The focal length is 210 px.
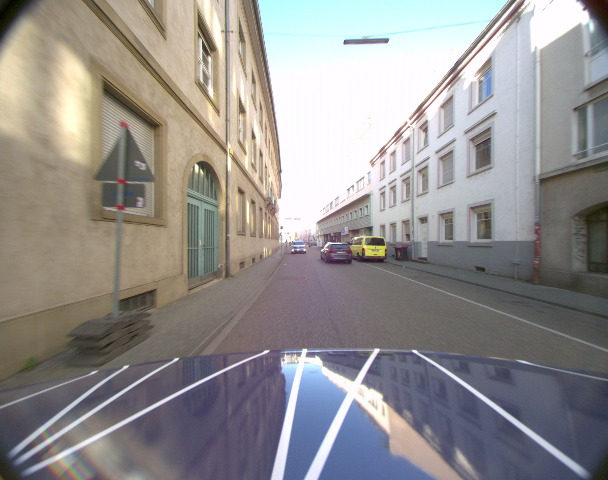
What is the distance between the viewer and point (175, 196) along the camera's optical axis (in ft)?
16.8

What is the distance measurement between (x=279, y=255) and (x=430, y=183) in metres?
15.2

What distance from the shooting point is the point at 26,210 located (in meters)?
2.43

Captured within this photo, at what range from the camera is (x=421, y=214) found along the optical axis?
13620mm

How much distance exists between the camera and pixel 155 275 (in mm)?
4512

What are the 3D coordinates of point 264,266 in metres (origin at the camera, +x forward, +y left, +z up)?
(13.24, 2.51, -1.49)

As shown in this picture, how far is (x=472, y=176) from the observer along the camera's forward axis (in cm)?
950

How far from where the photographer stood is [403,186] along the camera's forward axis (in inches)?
637

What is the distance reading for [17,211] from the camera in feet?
7.72

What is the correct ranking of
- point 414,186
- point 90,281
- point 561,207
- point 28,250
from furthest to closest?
point 414,186
point 561,207
point 90,281
point 28,250

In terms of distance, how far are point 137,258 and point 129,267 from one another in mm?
349

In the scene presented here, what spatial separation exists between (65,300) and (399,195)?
59.0 ft

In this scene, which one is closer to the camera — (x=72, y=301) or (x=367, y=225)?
(x=72, y=301)

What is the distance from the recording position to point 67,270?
9.37ft

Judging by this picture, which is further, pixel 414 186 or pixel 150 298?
pixel 414 186

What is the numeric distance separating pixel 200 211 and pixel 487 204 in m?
11.0

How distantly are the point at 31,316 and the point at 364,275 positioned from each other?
9848 mm

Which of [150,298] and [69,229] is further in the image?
[150,298]

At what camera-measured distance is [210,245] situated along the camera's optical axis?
7.62m

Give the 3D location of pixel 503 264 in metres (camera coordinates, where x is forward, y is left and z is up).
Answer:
(8.11, -7.51, -0.84)

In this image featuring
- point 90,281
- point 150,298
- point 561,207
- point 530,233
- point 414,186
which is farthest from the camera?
point 414,186

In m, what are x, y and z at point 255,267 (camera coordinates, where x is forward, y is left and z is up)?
(12.48, 2.93, -1.49)

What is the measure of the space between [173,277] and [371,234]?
21019 millimetres
